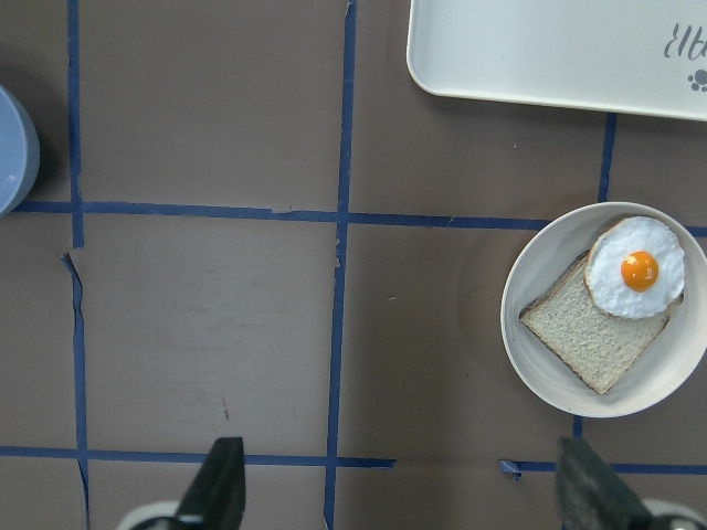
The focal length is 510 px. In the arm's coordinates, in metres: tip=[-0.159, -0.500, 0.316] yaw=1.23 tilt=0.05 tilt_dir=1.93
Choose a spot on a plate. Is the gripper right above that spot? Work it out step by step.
Plate: at (671, 358)
Spot straight below the gripper: (360, 298)
Offset right in the picture ≈ 0.294 m
Offset up in the picture ≈ -0.064 m
Picture right, in the arm's axes = (cos(yaw), sin(yaw)) = (cos(1.23), sin(1.23)) = (0.334, 0.942)
Picture up, in the arm's axes = (-sin(yaw), cos(yaw)) = (-0.942, 0.334)
Move = offset right × picture right + offset up × picture up = 0.294 × (0.334, 0.942) + (-0.064) × (-0.942, 0.334) = (0.158, 0.256) m
New position = tip + move = (-0.159, -0.500) + (0.158, 0.256) = (-0.001, -0.244) m
Length of the move = √(0.158² + 0.256²) = 0.301 m
Lined up (within 0.02 m)? 0.301 ≥ 0.02, so no
